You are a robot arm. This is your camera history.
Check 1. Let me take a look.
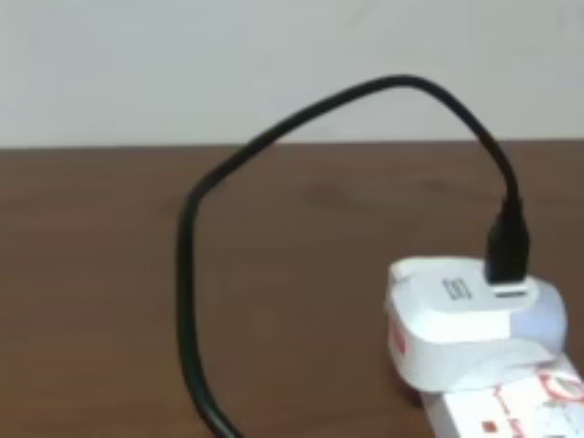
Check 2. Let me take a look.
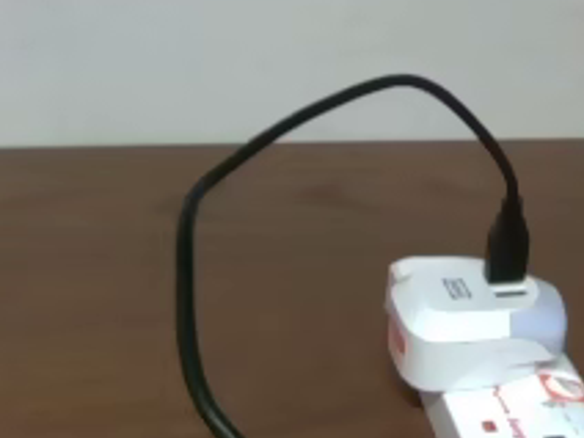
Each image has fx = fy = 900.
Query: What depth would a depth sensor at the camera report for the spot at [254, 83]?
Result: 619 mm
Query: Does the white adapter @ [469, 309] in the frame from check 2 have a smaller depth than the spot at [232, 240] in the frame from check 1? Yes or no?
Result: Yes
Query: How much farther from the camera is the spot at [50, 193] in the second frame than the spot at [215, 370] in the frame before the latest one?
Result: 161 mm
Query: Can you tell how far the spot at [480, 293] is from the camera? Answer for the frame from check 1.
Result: 351 mm
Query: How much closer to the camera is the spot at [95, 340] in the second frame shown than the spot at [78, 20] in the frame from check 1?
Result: 154 mm
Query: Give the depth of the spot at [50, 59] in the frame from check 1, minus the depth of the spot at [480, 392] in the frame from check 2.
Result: 235 mm
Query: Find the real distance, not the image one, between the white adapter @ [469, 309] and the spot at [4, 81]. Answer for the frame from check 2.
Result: 382 mm
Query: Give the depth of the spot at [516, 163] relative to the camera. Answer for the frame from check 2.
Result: 617 mm
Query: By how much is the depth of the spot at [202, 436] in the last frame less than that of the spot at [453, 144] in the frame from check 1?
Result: 275 mm
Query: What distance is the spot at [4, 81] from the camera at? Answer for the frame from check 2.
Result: 599 mm
